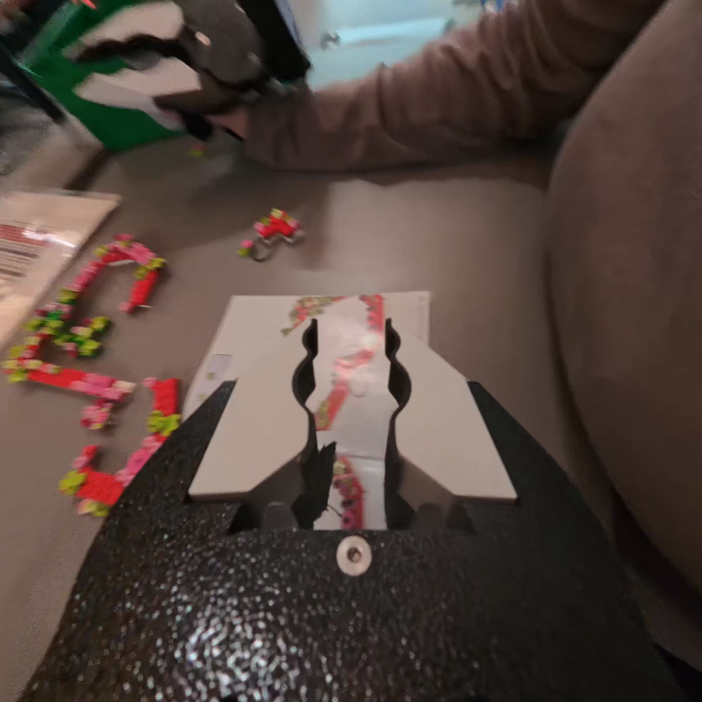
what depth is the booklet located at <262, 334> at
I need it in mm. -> 239 millimeters
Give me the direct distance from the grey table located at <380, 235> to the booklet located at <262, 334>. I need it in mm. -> 136 millimeters
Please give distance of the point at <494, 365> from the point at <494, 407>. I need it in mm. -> 126 millimeters
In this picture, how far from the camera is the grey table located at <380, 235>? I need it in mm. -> 266 millimeters
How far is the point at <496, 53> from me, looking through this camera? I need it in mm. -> 235 millimeters
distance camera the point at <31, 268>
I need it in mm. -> 331 millimeters
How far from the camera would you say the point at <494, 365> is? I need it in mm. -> 198 millimeters
